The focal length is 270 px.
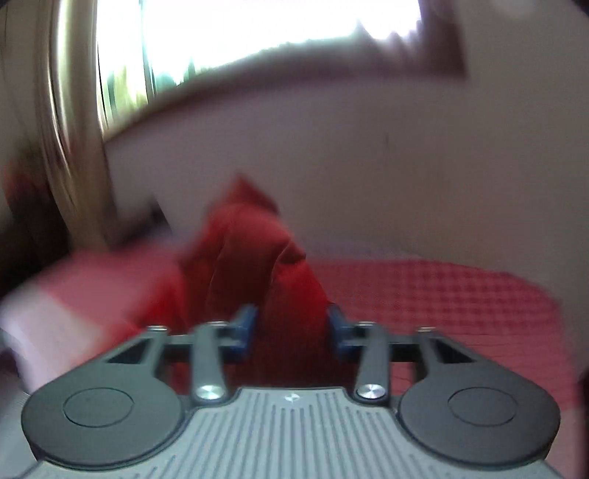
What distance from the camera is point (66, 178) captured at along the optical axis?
2.521 ft

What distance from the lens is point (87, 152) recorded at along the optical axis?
746 mm

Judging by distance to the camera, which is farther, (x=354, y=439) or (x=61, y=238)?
(x=61, y=238)

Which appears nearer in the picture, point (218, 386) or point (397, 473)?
point (397, 473)

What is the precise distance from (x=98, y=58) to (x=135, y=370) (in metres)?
1.15

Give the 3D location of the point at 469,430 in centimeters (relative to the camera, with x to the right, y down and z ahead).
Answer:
(3.8, 4.0, 4.2)

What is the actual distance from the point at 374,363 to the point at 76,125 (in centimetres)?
116.6

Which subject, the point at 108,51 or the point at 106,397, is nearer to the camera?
the point at 106,397

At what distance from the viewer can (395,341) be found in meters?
0.08

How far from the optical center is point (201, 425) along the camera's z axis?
48 mm

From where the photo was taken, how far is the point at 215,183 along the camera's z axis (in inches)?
23.04

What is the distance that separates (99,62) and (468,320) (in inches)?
51.44

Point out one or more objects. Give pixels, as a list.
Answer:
- cream curtain [70, 147]
- bright window [257, 33]
- bed [459, 301]
- red jacket [250, 258]

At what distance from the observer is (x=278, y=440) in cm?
4.6

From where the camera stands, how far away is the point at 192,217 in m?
0.68

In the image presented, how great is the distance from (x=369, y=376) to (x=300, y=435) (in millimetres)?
27

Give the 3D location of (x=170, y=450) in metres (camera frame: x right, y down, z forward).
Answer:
(-0.026, 0.040, 0.040)

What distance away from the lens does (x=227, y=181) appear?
1.872 ft
